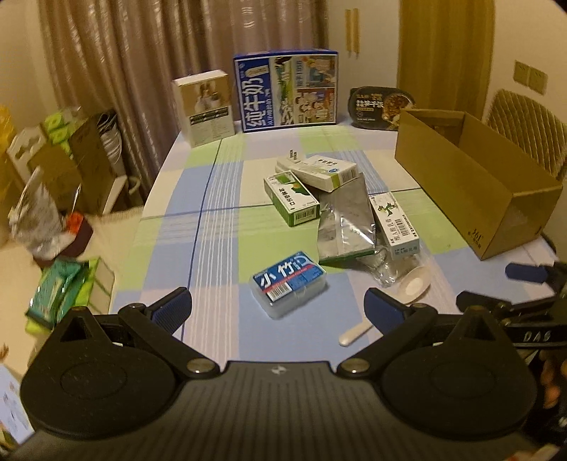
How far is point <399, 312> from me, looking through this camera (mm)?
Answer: approx. 96 mm
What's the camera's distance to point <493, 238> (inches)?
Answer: approx. 11.8 in
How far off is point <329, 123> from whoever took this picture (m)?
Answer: approx. 0.730 m
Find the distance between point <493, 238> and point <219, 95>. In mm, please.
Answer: approx. 675 mm
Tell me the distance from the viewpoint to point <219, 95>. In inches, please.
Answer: approx. 24.4 in
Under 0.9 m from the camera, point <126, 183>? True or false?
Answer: false
